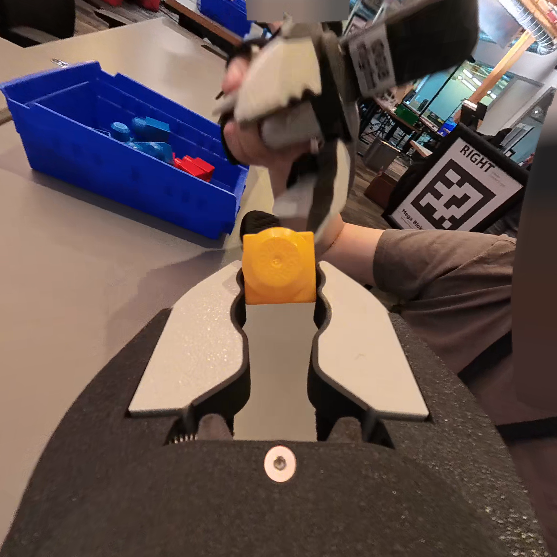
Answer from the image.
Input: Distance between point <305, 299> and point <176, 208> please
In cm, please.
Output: 35.4cm
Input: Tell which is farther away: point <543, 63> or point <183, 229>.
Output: point <543, 63>
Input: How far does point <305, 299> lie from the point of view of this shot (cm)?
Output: 10.9cm
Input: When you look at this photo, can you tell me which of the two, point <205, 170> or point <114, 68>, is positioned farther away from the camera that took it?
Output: point <114, 68>
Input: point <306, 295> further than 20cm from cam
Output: no
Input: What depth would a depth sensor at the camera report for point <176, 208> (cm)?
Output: 40.0cm
